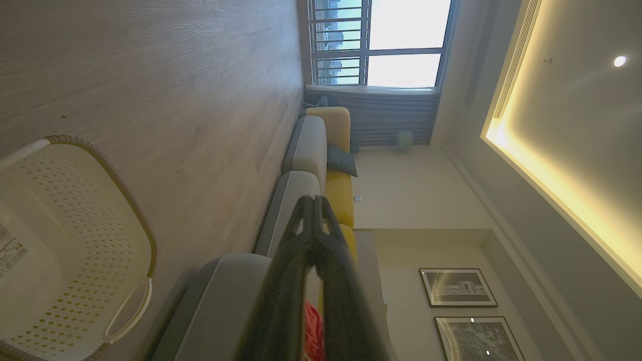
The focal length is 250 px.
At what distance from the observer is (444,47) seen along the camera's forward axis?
4044mm

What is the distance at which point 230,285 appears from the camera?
71.1 centimetres

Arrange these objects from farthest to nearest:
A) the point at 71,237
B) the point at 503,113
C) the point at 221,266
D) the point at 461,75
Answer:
the point at 461,75 → the point at 503,113 → the point at 221,266 → the point at 71,237

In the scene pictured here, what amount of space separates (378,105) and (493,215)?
232.6 centimetres

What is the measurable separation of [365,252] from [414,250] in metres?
0.79

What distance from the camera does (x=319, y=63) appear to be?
3989mm

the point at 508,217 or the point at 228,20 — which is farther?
the point at 508,217

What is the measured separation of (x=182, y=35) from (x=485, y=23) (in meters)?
4.36

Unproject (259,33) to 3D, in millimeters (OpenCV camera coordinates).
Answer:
(-397, -932, 1625)

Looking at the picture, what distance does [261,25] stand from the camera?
1672 millimetres

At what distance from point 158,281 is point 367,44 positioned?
165.89 inches

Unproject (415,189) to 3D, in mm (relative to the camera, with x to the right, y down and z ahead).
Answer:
(1333, 234, 3393)

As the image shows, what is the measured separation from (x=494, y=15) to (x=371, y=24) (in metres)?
1.72

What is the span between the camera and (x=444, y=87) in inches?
160.02

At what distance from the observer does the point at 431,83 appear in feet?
14.54

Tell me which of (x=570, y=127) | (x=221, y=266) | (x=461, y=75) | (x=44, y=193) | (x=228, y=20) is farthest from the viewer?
(x=461, y=75)

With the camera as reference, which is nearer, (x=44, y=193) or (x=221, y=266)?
(x=44, y=193)

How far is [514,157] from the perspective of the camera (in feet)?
10.04

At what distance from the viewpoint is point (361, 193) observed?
3.29 m

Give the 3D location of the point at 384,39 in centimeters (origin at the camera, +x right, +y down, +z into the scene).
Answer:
(106.4, -216.6, 394.6)

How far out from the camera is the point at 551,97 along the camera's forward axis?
260.8 centimetres

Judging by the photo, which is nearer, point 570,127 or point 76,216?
point 76,216

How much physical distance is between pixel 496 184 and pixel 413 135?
1631 mm
